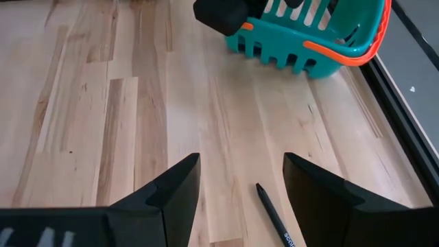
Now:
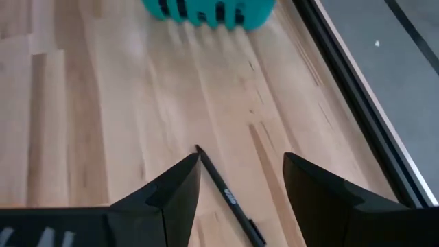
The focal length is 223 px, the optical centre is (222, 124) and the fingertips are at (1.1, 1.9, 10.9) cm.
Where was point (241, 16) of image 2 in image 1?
[309, 65]
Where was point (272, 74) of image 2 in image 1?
[331, 121]
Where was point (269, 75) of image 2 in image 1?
[328, 122]
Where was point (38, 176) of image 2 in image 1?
[106, 192]
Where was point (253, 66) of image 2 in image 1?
[312, 111]
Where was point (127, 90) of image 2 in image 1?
[192, 124]
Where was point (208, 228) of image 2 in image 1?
out of view
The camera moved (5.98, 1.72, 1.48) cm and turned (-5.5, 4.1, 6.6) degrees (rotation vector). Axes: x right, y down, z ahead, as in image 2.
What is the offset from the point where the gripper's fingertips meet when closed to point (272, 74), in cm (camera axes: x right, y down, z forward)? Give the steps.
In image 1: (331, 121)
Lens distortion: small
With the camera's turn undone = (331, 121) rotated by (5.5, -4.1, -6.6) degrees = (310, 89)
Parallax in x = 310 - 272 = 38 px
Pixels from centre = 310 - 222 = 88 px
Depth = (focal length * move right - pixels from centre * move ahead) / parallax = (223 * 5.98 - 88 * 1.48) / 38 = (1333.54 - 130.24) / 38 = 1203.3 / 38 = 31.7 cm
Right of the camera = (x - centre x) * depth / focal length = (272 - 222) * 31.7 / 223 = 7.1 cm
Down from the camera = (y - centre y) * depth / focal length = (74 - 124) * 31.7 / 223 = -7.1 cm
From the fingertips = (right, down, depth) - fingertips = (7.1, -7.1, 31.7) - (1.1, 1.9, 10.9) = (6.0, -9.0, 20.8) cm
Would closing now pinch that exact spot? no
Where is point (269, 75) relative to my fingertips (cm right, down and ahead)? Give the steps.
In image 1: (328, 122)
Lens distortion: small
With the camera's turn undone = (328, 122) rotated by (5.5, -4.1, -6.6) degrees = (308, 90)
Parallax in x = 308 - 269 = 39 px
Pixels from centre = 308 - 222 = 86 px
Depth = (focal length * move right - pixels from centre * move ahead) / parallax = (223 * 5.98 - 86 * 1.48) / 39 = (1333.54 - 127.28) / 39 = 1206.26 / 39 = 30.9 cm
Right of the camera = (x - centre x) * depth / focal length = (269 - 222) * 30.9 / 223 = 6.5 cm
Down from the camera = (y - centre y) * depth / focal length = (75 - 124) * 30.9 / 223 = -6.8 cm
From the fingertips = (right, down, depth) - fingertips = (6.5, -6.8, 30.9) - (1.1, 1.9, 10.9) = (5.4, -8.7, 20.0) cm
Would closing now pinch that exact spot? no
